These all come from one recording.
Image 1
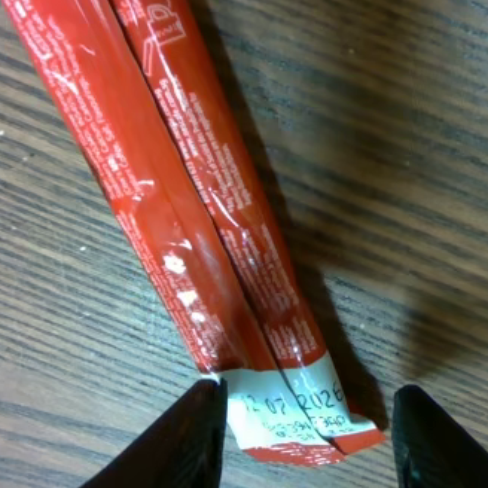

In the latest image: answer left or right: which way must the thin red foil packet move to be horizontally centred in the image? right
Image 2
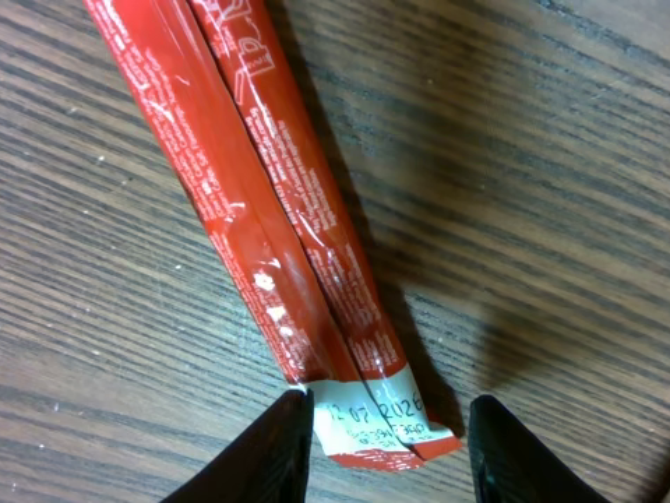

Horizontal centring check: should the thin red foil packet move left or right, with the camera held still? right
